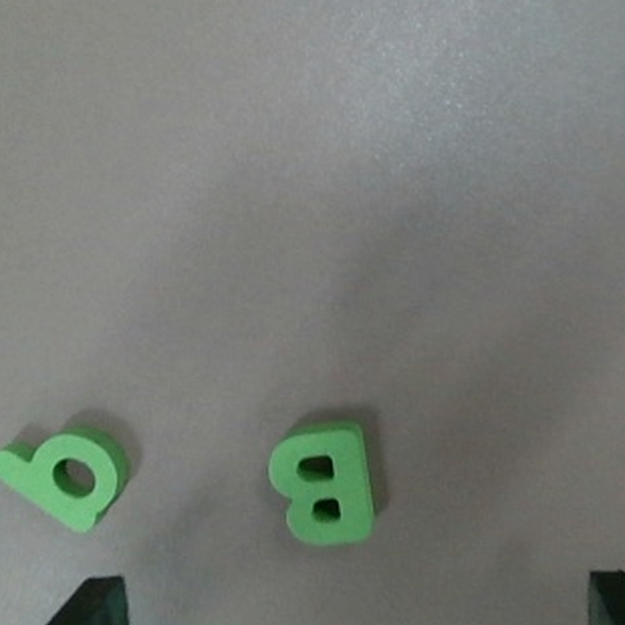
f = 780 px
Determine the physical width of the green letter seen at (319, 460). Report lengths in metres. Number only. 0.024
